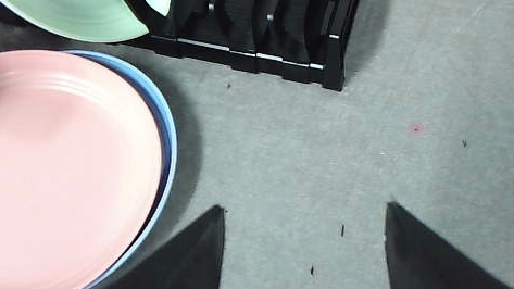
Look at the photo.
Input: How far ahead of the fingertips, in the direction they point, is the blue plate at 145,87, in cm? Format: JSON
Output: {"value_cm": 26.0}
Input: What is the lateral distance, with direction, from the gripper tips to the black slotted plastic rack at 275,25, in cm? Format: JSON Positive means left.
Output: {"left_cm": 2.0}
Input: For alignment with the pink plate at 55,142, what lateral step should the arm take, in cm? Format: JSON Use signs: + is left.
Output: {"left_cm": 19.8}
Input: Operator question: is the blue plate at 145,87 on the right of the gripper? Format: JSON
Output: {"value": false}
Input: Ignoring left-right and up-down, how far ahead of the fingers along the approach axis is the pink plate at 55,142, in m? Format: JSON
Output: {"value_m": 0.254}
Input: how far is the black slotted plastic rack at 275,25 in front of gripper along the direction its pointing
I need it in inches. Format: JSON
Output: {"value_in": 9.7}
